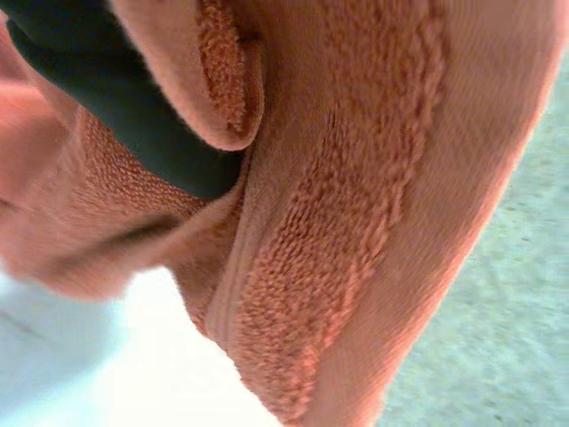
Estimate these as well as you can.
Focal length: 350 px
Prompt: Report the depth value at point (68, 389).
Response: 24.4 cm.

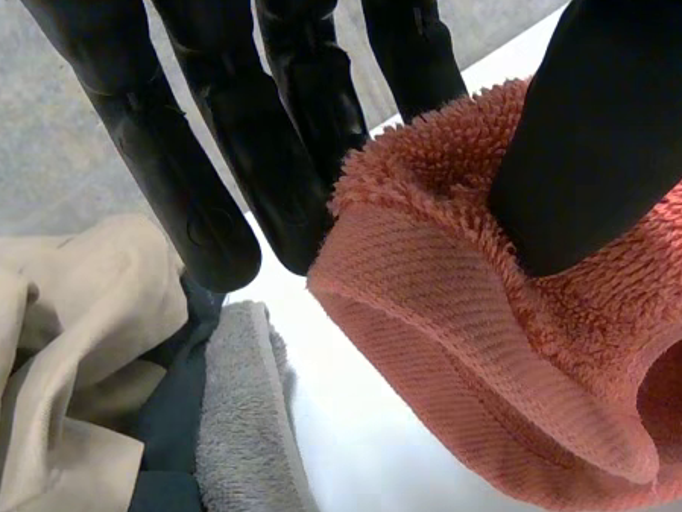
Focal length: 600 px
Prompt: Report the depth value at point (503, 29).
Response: 74.6 cm.

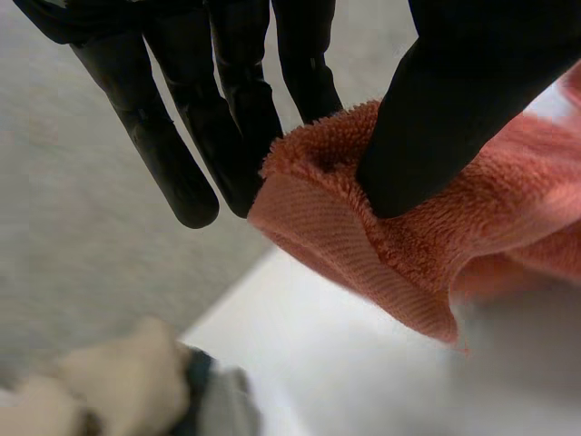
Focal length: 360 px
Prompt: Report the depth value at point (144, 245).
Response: 63.5 cm.

